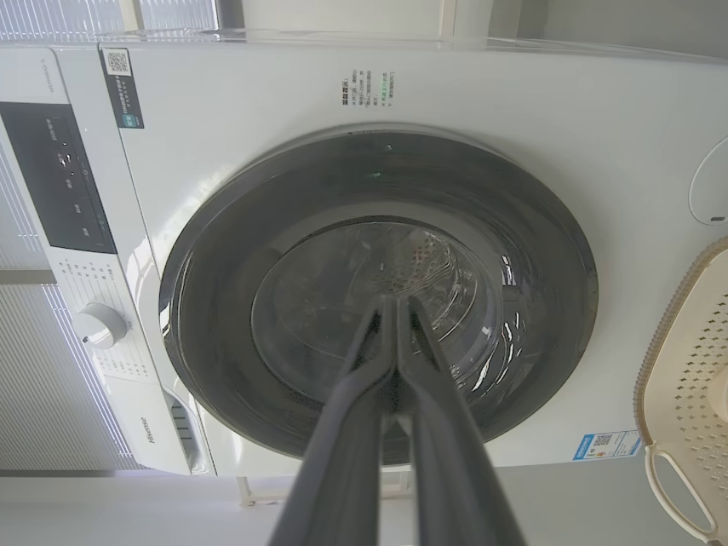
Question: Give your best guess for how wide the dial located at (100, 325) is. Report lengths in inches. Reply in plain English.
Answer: The width across the dial located at (100, 325) works out to 1.9 in.

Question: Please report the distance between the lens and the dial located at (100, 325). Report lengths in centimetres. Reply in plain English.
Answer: In this image, the depth of the dial located at (100, 325) is roughly 45.4 cm.

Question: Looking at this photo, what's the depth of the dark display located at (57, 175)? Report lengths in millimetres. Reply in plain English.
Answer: The range from the camera to the dark display located at (57, 175) is 385 mm.

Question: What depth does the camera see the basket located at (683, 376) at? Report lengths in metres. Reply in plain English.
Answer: The distance between the lens and the basket located at (683, 376) is 0.478 m.

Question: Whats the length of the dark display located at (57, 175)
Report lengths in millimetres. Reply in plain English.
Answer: Judging from the image, the dark display located at (57, 175) is about 146 mm long.

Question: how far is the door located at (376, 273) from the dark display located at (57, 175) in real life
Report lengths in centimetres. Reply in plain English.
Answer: As the crow flies, the dark display located at (57, 175) to the door located at (376, 273) is 33.2 cm.

